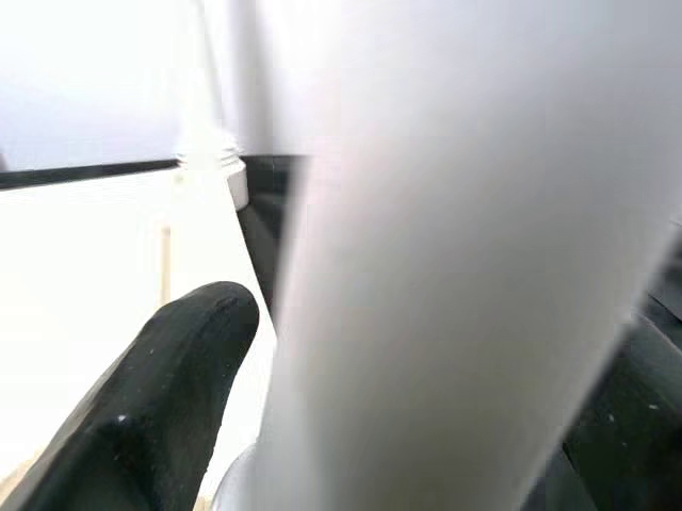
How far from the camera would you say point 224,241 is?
0.835 ft

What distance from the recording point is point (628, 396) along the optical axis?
64mm

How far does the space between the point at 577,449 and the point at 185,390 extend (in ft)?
0.213

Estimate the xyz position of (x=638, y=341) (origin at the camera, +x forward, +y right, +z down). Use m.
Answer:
(0.066, 0.046, 0.014)

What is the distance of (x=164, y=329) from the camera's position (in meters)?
0.072

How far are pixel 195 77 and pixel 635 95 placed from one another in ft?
1.296

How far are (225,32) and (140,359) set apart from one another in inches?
15.50

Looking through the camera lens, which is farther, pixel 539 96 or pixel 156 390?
pixel 539 96

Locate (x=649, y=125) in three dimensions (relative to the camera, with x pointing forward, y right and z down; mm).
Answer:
(84, 61, -25)

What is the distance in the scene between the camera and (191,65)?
397 mm

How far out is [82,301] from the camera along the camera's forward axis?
22.0 cm

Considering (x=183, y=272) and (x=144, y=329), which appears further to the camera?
(x=183, y=272)

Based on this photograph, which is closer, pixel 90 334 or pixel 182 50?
pixel 90 334

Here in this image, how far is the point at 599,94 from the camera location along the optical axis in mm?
87

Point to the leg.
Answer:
(426, 267)

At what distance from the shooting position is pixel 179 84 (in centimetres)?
40.4

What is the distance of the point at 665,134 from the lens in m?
0.086

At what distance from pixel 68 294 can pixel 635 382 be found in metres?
0.245
